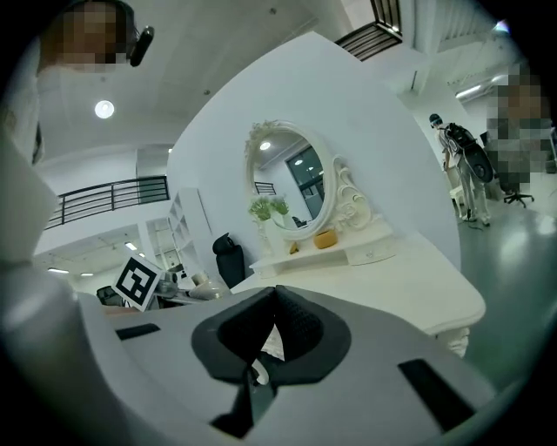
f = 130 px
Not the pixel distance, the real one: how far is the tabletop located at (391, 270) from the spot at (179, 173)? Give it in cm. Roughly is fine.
about 293 centimetres
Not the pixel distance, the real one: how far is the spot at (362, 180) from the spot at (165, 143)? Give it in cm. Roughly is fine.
about 577 centimetres
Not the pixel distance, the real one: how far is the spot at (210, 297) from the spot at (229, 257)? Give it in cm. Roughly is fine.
about 101 centimetres
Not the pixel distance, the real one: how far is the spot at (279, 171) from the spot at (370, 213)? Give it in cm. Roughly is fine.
about 54 centimetres
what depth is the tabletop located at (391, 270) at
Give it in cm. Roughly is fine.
about 29 centimetres
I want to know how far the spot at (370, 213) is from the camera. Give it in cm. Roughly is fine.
about 45 centimetres
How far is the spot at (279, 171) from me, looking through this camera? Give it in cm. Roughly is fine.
about 76 centimetres
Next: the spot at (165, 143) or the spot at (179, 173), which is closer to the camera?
the spot at (179, 173)
